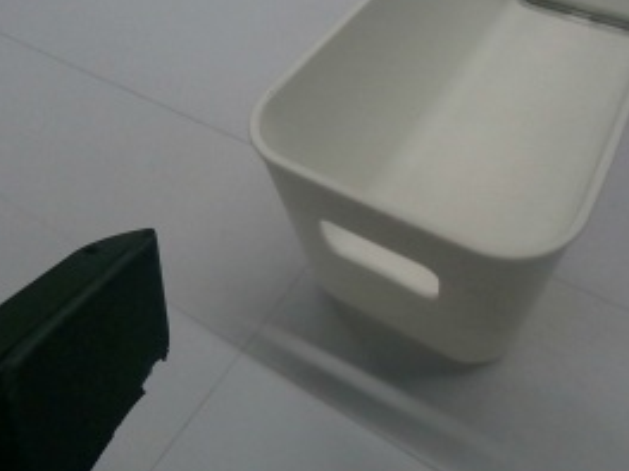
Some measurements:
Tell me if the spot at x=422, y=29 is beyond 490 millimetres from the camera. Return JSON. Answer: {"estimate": false}
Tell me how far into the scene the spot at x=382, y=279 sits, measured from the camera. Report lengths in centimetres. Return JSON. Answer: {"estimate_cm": 16.9}
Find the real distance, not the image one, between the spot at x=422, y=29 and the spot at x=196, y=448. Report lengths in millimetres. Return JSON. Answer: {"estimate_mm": 195}
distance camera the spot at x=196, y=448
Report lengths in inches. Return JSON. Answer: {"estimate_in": 7.9}
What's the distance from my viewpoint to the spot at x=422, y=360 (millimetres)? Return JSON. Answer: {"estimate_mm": 204}
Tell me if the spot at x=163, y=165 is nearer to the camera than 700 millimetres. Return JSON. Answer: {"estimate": true}
